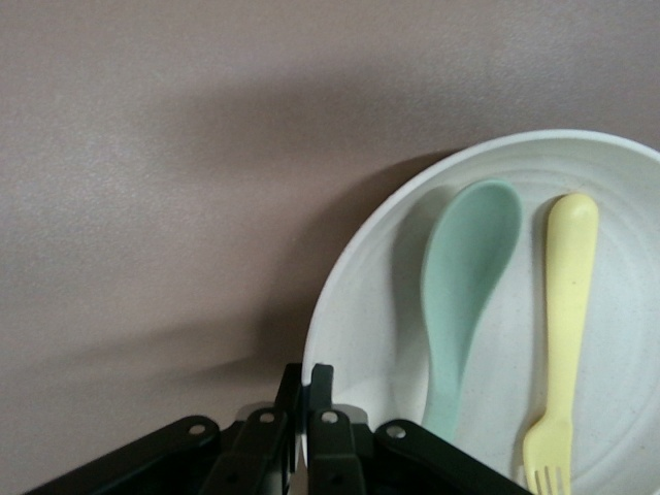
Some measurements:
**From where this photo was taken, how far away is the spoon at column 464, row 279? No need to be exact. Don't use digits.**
sixteen centimetres

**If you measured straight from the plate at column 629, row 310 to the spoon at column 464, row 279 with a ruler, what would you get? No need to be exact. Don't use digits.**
nine centimetres

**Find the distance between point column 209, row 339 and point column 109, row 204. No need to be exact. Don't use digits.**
six centimetres

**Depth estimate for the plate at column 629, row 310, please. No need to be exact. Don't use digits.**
nineteen centimetres

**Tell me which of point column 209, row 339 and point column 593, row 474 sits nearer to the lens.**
point column 209, row 339

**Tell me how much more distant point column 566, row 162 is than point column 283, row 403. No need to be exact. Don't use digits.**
three centimetres

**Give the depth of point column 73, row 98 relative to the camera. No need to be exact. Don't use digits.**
thirteen centimetres

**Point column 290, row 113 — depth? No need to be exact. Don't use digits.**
fifteen centimetres

